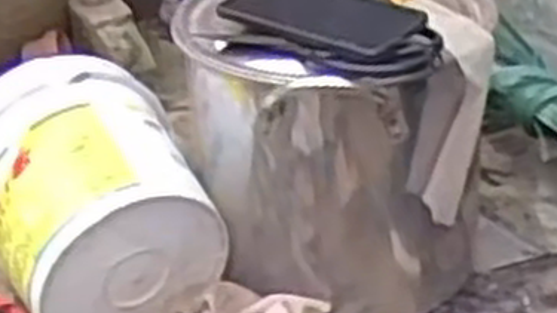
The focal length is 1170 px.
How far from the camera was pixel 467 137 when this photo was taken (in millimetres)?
916

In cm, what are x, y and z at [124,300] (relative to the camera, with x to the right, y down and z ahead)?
(-12.6, 11.7, 95.2)

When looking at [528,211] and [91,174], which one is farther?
[528,211]

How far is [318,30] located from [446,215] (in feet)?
0.606

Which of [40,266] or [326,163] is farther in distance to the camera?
[326,163]

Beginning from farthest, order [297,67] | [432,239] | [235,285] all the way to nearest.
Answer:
[432,239], [235,285], [297,67]

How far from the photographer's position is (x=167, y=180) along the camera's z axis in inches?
36.05

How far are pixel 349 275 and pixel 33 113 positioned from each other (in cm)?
31.0

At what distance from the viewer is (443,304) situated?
104.2 centimetres

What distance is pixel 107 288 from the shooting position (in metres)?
0.932

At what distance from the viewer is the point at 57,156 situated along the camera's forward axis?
0.921 m

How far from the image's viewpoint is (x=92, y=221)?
2.862 ft

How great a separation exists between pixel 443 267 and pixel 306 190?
0.566ft

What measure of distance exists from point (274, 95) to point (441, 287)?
0.961 ft

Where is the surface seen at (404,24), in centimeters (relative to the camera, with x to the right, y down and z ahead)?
(9.3, -9.8, 86.4)

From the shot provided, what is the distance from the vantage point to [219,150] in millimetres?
997

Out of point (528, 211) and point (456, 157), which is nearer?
point (456, 157)

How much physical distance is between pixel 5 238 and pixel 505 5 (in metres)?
0.615

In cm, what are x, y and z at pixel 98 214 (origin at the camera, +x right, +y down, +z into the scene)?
(-13.4, 4.3, 87.0)

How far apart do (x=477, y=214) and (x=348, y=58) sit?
36.6cm

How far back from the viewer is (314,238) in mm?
1041

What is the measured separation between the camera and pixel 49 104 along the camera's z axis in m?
0.963

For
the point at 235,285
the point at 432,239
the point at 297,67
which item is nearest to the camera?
the point at 297,67
